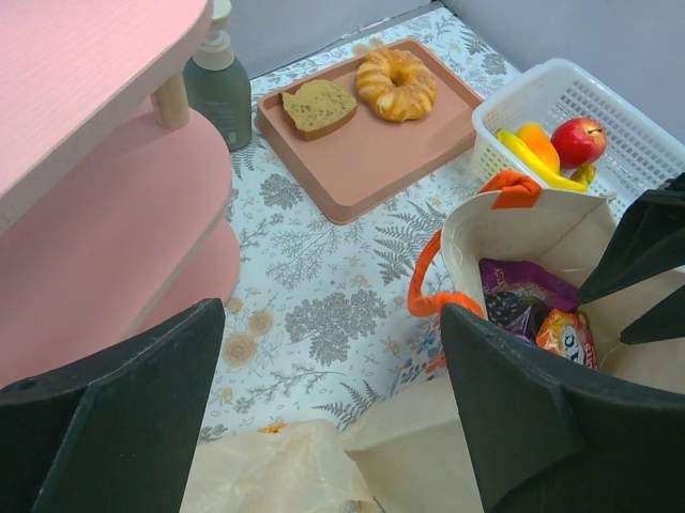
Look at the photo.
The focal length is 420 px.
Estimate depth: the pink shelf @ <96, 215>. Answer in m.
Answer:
The pink shelf @ <96, 215> sits about 0.327 m away.
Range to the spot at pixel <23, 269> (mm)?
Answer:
Its depth is about 299 mm.
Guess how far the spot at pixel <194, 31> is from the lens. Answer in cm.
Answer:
Its depth is about 20.5 cm.
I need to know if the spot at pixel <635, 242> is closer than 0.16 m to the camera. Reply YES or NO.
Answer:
NO
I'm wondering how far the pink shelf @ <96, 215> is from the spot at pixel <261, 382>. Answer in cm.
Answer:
Around 25.4 cm.
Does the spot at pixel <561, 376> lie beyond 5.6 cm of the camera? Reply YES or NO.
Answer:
YES
